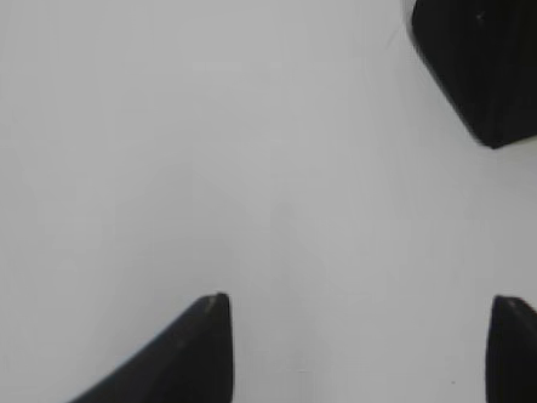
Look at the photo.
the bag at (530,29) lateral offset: right by 12 centimetres
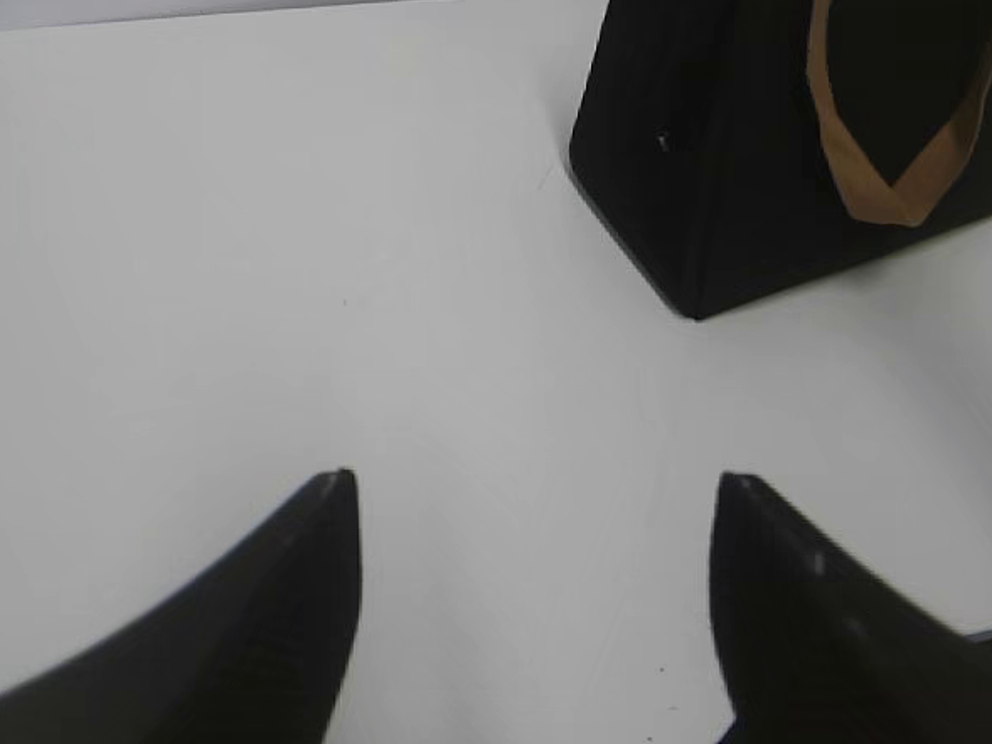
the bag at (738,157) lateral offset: right by 10 centimetres
